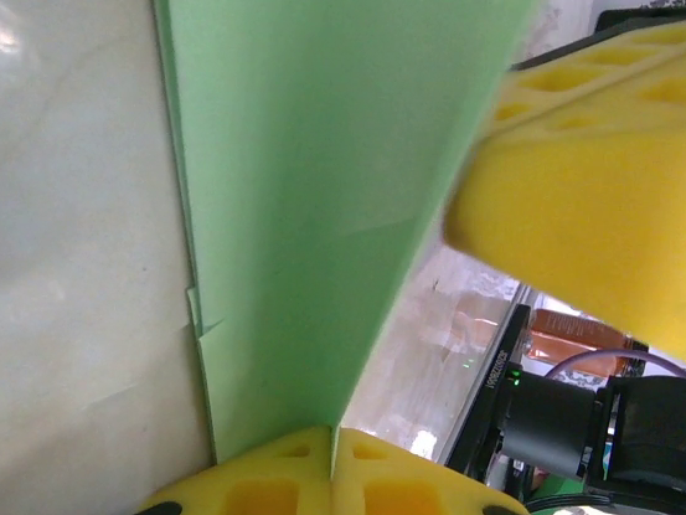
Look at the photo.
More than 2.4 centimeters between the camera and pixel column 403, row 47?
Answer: yes
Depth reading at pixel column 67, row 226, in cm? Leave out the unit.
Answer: 4.7
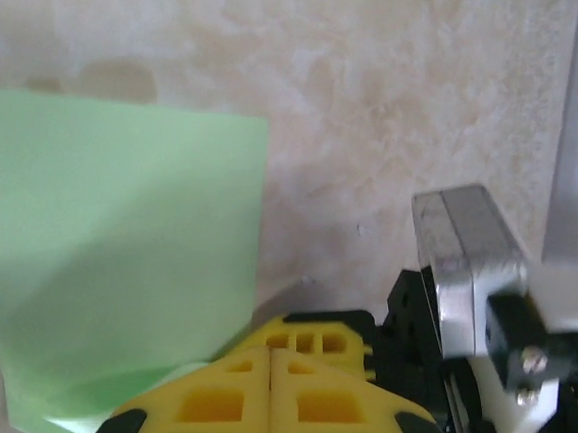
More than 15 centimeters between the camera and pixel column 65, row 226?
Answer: no
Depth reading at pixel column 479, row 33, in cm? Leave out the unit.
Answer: 31.8
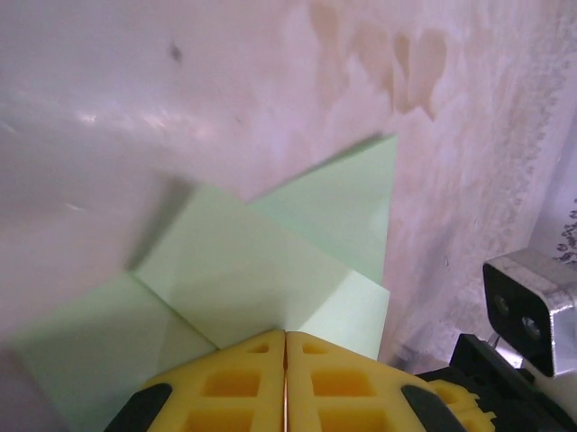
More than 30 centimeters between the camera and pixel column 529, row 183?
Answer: yes
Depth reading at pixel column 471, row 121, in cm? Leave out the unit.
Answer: 16.4
